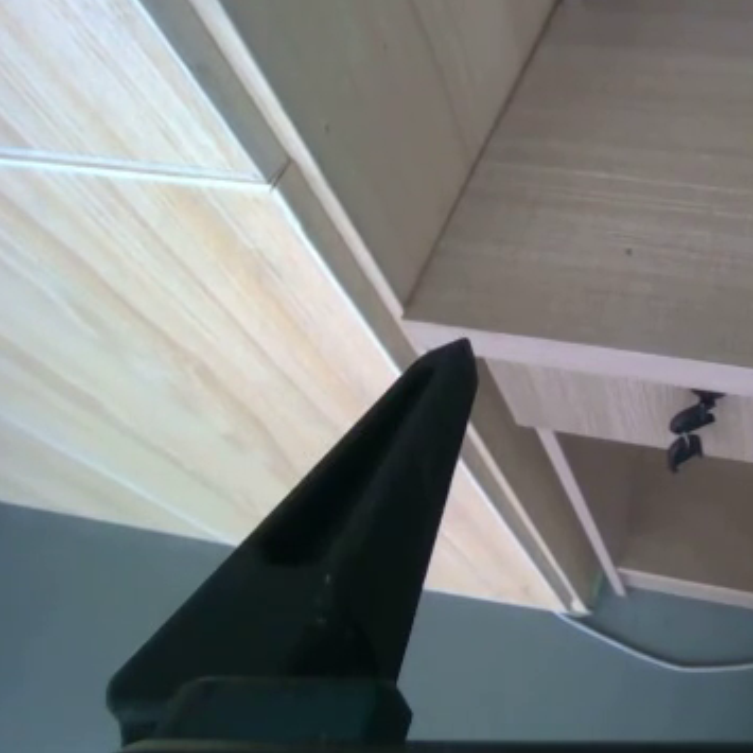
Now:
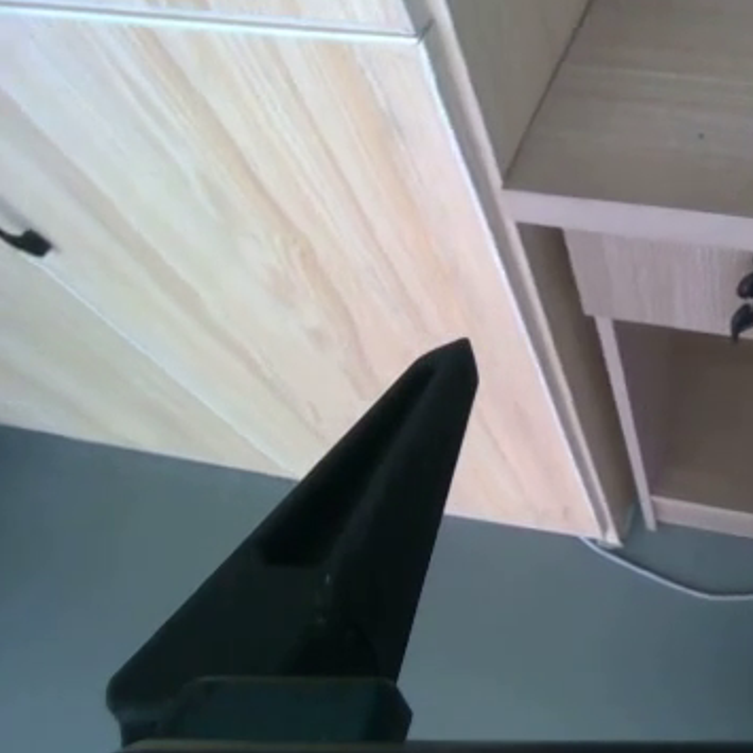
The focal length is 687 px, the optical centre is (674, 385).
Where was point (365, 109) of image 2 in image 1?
[230, 249]
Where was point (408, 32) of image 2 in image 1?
[258, 179]
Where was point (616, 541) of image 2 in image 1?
[584, 610]
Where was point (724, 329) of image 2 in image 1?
[668, 445]
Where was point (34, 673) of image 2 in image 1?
out of view
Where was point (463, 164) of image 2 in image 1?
[350, 302]
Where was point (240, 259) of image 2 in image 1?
[133, 373]
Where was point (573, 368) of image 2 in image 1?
[514, 467]
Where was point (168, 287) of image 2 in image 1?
[63, 393]
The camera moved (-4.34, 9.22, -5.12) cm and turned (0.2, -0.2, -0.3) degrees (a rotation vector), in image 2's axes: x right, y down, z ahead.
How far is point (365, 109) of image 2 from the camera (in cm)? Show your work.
Match in image 1: (230, 249)
Lens distortion: small
Without the rotation = (230, 249) rotated by (-0.2, 0.2, 0.3) degrees = (234, 249)
Parallax in y = 249 − 109 = 140 px
Pixels from centre = 249 − 385 = -136 px
Depth = (focal length × move down − pixels from centre × move ahead) / parallax = (687 × 9.22 − (-136) × (-5.12)) / 140 = (6334.14 − 696.32) / 140 = 5637.82 / 140 = 40.3 cm
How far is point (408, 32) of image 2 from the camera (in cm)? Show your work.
Match in image 1: (258, 179)
Lens distortion: small
Without the rotation = (258, 179) rotated by (-0.2, 0.2, 0.3) degrees = (263, 180)
Parallax in y = 180 − 32 = 148 px
Pixels from centre = 180 − 385 = -205 px
Depth = (focal length × move down − pixels from centre × move ahead) / parallax = (687 × 9.22 − (-205) × (-5.12)) / 148 = (6334.14 − 1049.6) / 148 = 5284.54 / 148 = 35.7 cm
